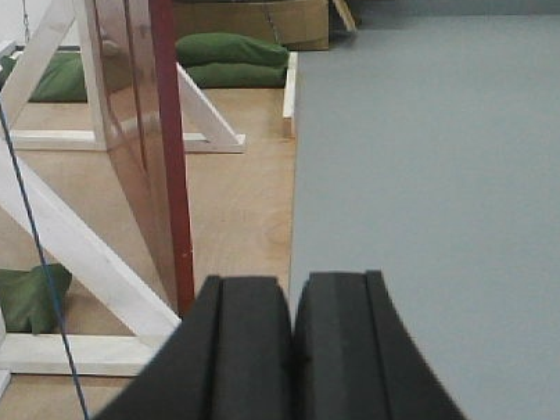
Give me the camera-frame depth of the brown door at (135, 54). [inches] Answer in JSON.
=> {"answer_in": 51.4}
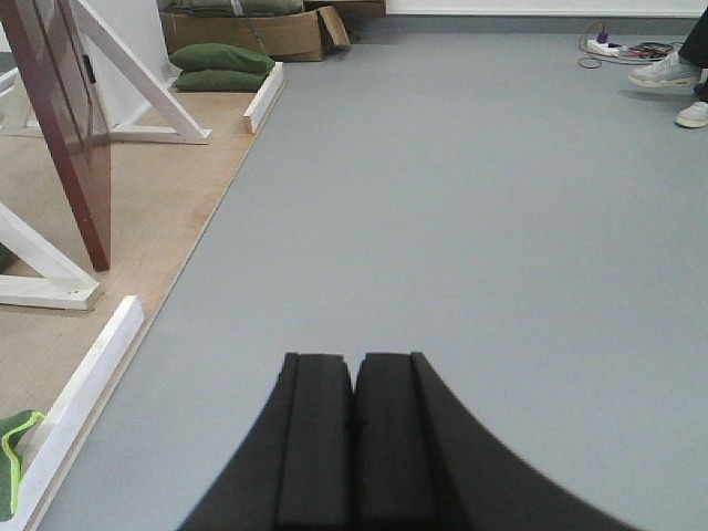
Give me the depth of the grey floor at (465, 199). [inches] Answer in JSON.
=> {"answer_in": 71.6}
